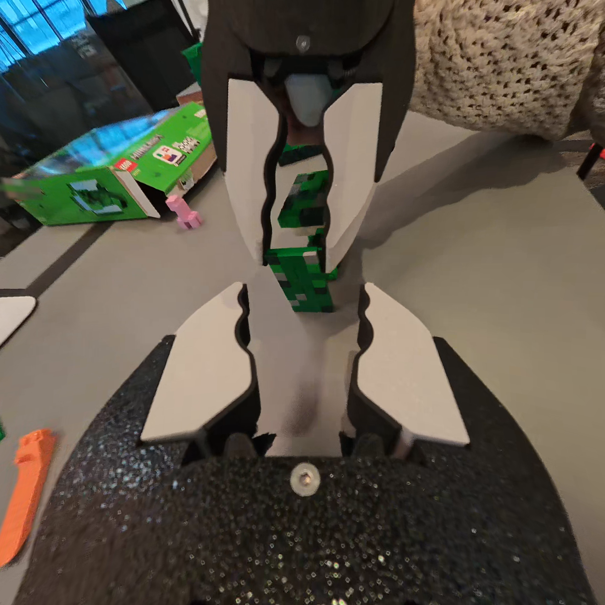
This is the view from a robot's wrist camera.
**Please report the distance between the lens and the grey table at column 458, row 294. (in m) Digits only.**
0.178

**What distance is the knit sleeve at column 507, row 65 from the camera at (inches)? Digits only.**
7.0

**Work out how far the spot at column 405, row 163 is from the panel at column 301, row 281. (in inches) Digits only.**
9.0

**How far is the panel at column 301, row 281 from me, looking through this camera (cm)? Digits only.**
16.9

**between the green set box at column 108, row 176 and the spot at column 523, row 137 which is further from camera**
green set box at column 108, row 176

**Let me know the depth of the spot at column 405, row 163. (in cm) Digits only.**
29.6

